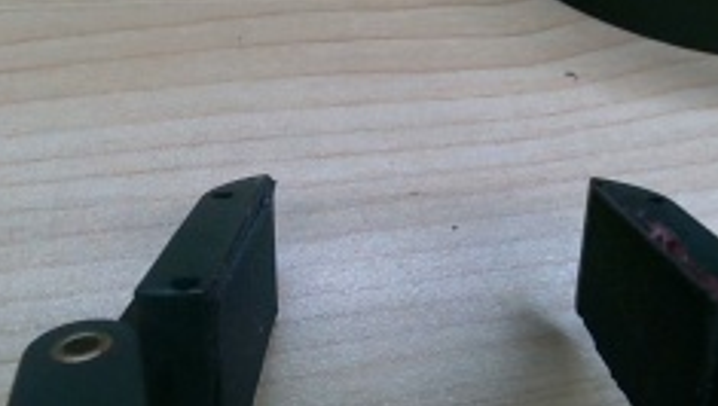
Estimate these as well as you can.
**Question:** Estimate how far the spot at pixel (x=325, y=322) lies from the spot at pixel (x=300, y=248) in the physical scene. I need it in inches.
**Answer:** About 0.5 inches.

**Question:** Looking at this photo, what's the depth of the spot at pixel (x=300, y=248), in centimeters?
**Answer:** About 11.5 centimeters.

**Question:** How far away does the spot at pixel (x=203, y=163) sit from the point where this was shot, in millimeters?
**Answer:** About 122 millimeters.

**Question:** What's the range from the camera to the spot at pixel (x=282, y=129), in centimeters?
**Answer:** About 12.7 centimeters.

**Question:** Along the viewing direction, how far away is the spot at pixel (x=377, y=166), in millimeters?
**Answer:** About 125 millimeters.

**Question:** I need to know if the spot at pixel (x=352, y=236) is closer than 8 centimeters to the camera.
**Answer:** No.

